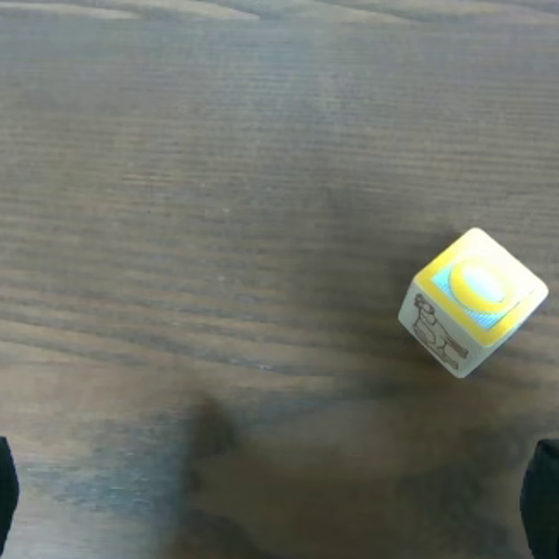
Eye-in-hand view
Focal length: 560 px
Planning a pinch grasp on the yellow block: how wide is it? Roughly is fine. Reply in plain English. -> 40 mm, roughly.
